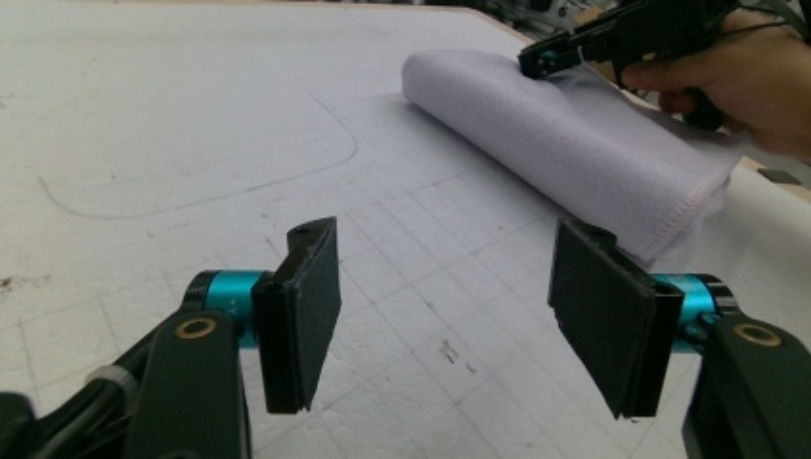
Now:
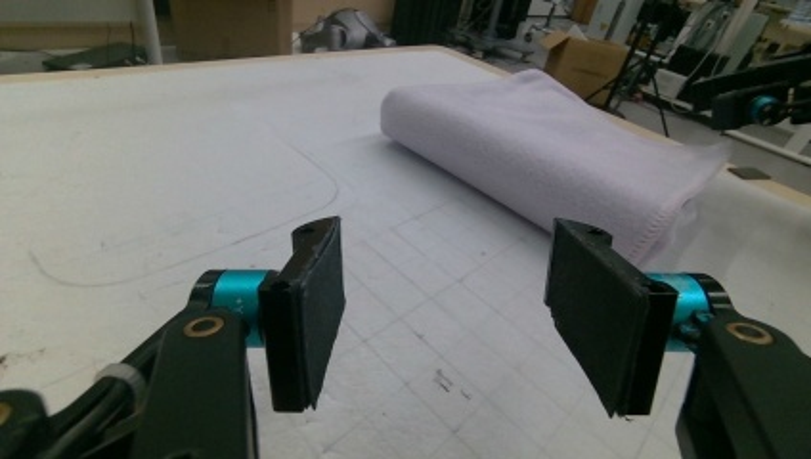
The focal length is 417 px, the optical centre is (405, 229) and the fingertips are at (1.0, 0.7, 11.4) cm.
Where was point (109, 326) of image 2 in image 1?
[116, 260]
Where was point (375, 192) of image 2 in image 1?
[395, 153]
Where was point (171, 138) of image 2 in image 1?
[190, 75]
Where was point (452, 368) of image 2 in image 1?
[459, 340]
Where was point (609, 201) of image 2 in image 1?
[632, 186]
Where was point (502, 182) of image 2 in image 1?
[525, 156]
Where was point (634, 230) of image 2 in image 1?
[656, 218]
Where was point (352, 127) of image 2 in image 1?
[376, 83]
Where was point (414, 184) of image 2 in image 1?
[434, 150]
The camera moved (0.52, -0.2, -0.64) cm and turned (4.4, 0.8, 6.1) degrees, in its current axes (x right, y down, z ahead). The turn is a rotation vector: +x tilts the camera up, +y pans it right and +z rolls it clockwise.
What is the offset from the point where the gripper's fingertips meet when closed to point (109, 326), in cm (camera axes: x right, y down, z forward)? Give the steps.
In image 1: (116, 260)
Lens distortion: small
With the camera's turn undone = (116, 260) rotated by (-4.4, -0.8, -6.1) degrees = (111, 325)
Shift in x = 111 - 109 = 2 px, too small to triangulate
Estimated depth ~ 14.9 cm
Right of the camera = (x - centre x) * depth / focal length = (109 - 405) * 14.9 / 417 = -10.6 cm
Down from the camera = (y - centre y) * depth / focal length = (326 - 229) * 14.9 / 417 = 3.5 cm
Offset = (right, down, depth) - fingertips = (-10.6, 3.5, 14.9) - (1.0, 0.7, 11.4) = (-11.6, 2.8, 3.5) cm
Between the fingers? no
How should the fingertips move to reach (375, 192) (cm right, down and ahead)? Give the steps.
In image 1: (395, 153)
Lens distortion: small
With the camera's turn undone = (395, 153) rotated by (-4.4, -0.8, -6.1) degrees = (383, 187)
Shift in x = 383 - 375 = 8 px, too small to triangulate
Estimated depth ~ 25.1 cm
Right of the camera = (x - centre x) * depth / focal length = (375 - 405) * 25.1 / 417 = -1.8 cm
Down from the camera = (y - centre y) * depth / focal length = (192 - 229) * 25.1 / 417 = -2.2 cm
Offset = (right, down, depth) - fingertips = (-1.8, -2.2, 25.1) - (1.0, 0.7, 11.4) = (-2.8, -2.9, 13.7) cm
Between the fingers? no
